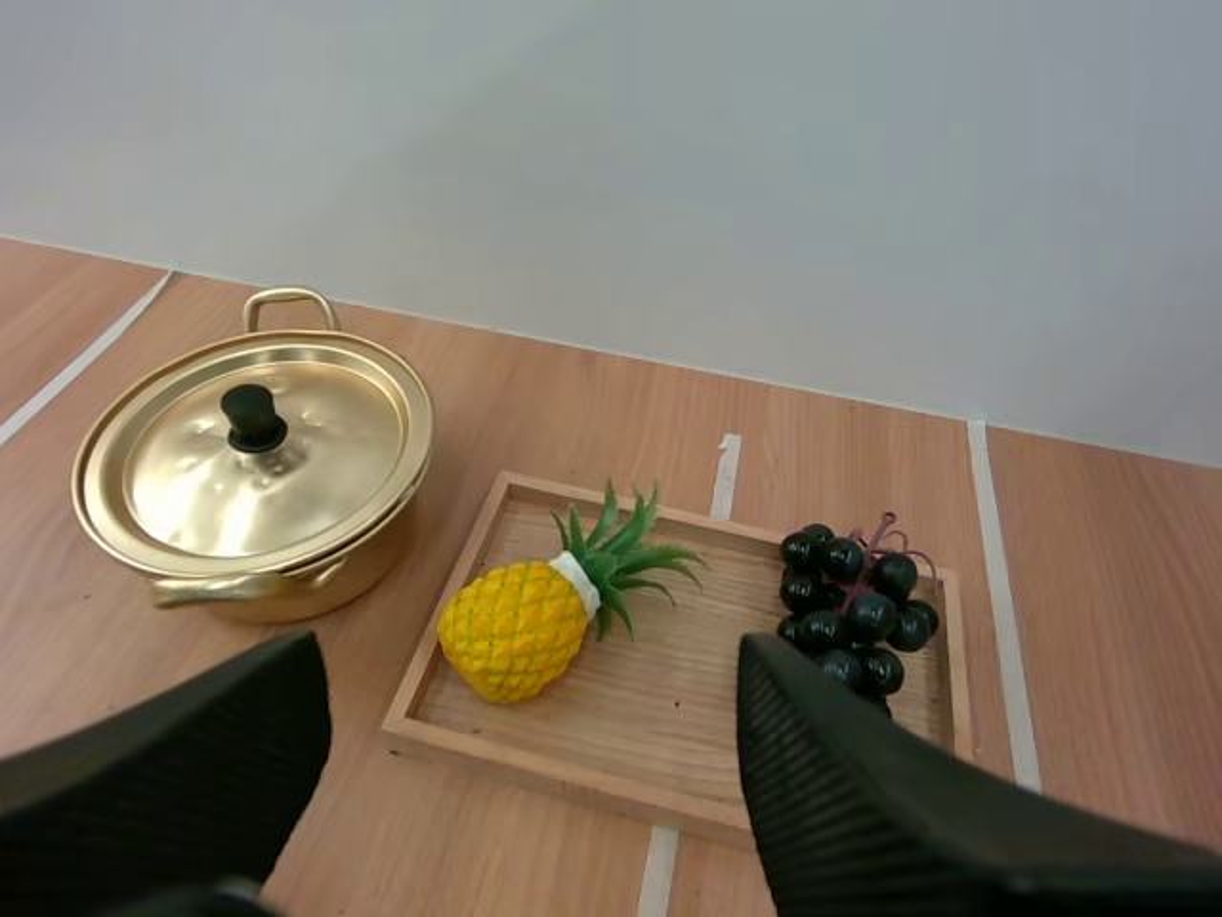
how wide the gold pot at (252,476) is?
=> 0.167 m
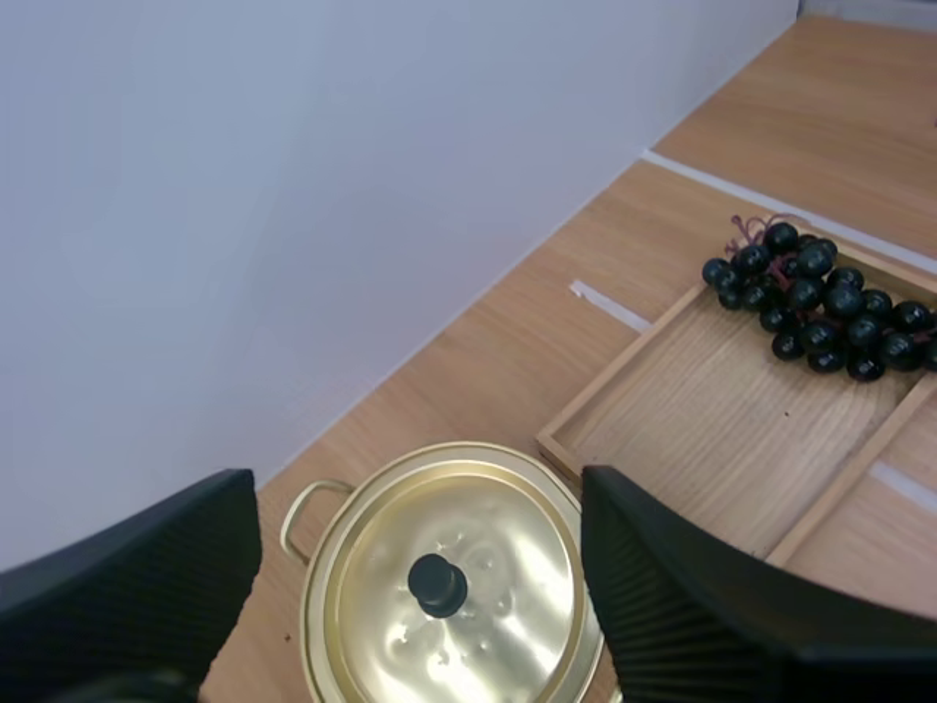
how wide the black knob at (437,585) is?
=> 0.032 m
